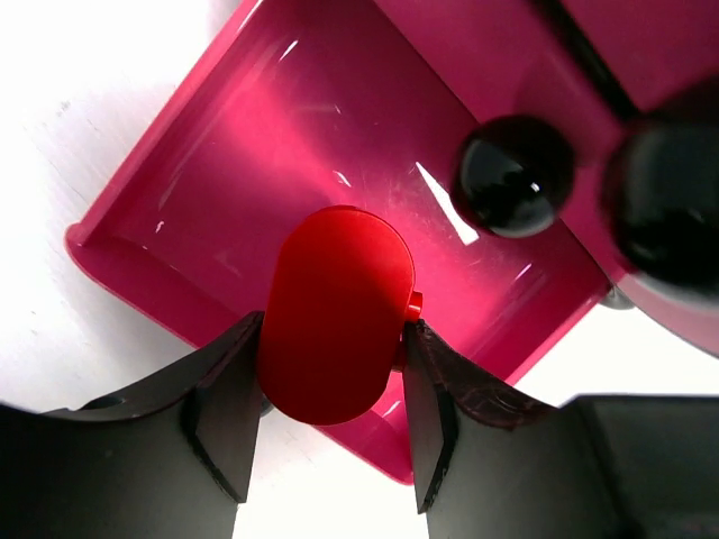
From this vantage point, how far off is the red lego @ (335, 304)?
A. 0.58 metres B. 0.06 metres C. 0.27 metres D. 0.12 metres
D
Which has the larger distance to the camera, the open magenta drawer @ (225, 146) or the surface at (316, 437)?
A. the open magenta drawer @ (225, 146) B. the surface at (316, 437)
B
How far away does the surface at (382, 364) sit from the point where this was shot?
A. 0.13 metres B. 0.19 metres C. 0.05 metres D. 0.08 metres
A
The surface at (521, 135) — depth?
A. 0.10 metres B. 0.49 metres C. 0.22 metres D. 1.07 metres
A
Has the surface at (569, 277) got more than 0.09 metres of space between it and the camera?
A. Yes B. No
A
Pick the farther one: the surface at (181, 191) or the surface at (252, 432).
A. the surface at (252, 432) B. the surface at (181, 191)
B
need distance the surface at (382, 364) to the red lego @ (335, 304)
Give it in m.
0.02 metres
Along the viewing direction, how far away is the surface at (456, 448)?
A. 0.03 metres B. 0.15 metres C. 0.07 metres D. 0.34 metres
C
